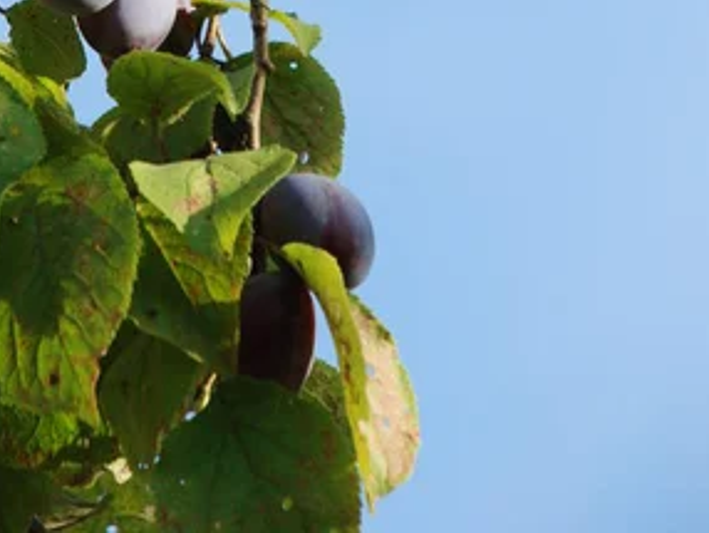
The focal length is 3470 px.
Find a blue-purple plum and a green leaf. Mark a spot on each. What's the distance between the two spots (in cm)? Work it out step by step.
Blue-purple plum: pixel (135, 3), depth ~ 111.5 cm
Green leaf: pixel (365, 378), depth ~ 103.4 cm
Gap in the image plane ~ 12.8 cm
Depth gap = 111.5 - 103.4 = 8.1 cm
Distance = sqrt(gap in the image plane**2 + depth gap**2) = sqrt(12.8**2 + 8.1**2) = 15.1 cm
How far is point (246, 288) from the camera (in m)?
1.045
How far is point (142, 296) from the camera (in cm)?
103.8
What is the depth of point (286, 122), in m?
1.146
